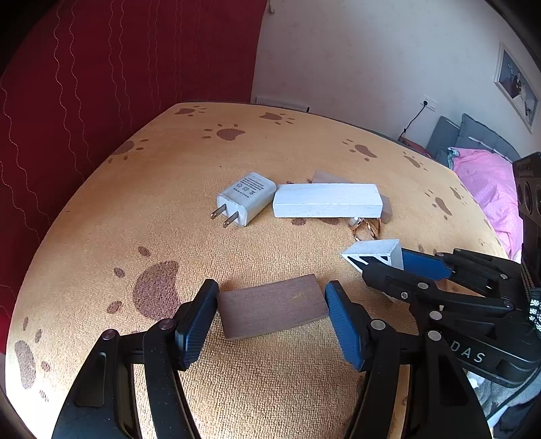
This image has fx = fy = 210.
Which one is more in the foreground, the spot at pixel (430,303) or the spot at pixel (154,73)? -> The spot at pixel (430,303).
How far is the spot at pixel (154,73) away from the spot at pixel (147,107)? I need it in cm. -> 7cm.
8.8cm — is the spot at pixel (322,176) closer than that to the camera? Reply YES or NO. -> NO.
Between the spot at pixel (388,268) and the spot at pixel (131,229), what's the distance? I need it in cm. -> 20cm.
Please report the distance between the lens and the spot at pixel (388,268). I need it in cm. -> 12cm.
